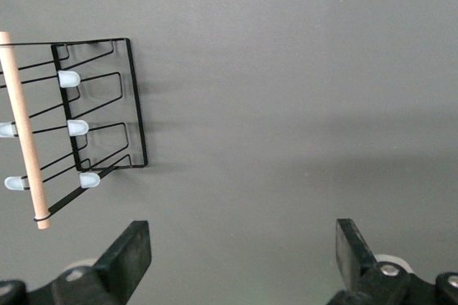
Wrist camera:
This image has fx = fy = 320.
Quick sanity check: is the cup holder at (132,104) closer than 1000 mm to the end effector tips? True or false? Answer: true
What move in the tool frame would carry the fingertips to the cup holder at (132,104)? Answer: 217 mm left; 55 mm up; 389 mm forward
